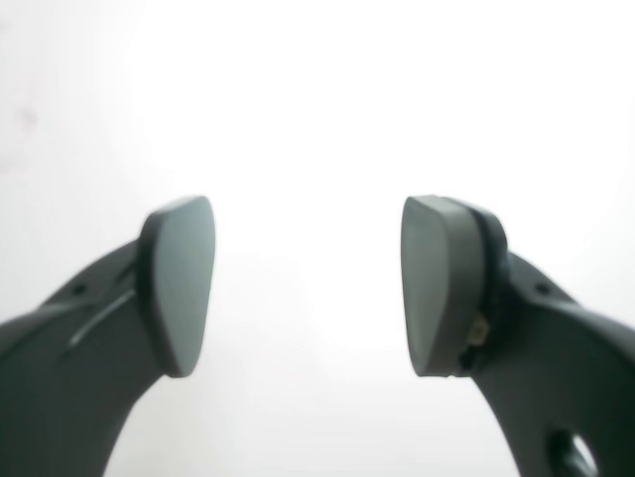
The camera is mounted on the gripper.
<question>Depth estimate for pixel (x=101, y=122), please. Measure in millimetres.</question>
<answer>The camera is 259 mm from pixel (x=101, y=122).</answer>
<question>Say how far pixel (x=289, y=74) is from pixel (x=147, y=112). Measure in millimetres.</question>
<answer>That's roughly 89 mm.</answer>
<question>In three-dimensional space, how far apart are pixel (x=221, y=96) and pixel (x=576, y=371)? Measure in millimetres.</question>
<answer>I'd say 235 mm.</answer>
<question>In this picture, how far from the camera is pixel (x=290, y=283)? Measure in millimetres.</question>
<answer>Estimated at 193 mm.</answer>
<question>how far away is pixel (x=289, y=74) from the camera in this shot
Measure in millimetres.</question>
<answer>About 249 mm from the camera.</answer>
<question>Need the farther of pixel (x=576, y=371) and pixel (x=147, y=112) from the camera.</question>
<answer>Pixel (x=147, y=112) is farther.</answer>
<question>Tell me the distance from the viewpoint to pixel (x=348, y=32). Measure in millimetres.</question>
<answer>That's 253 mm.</answer>
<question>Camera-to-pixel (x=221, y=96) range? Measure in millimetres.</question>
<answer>Somewhere near 252 mm.</answer>
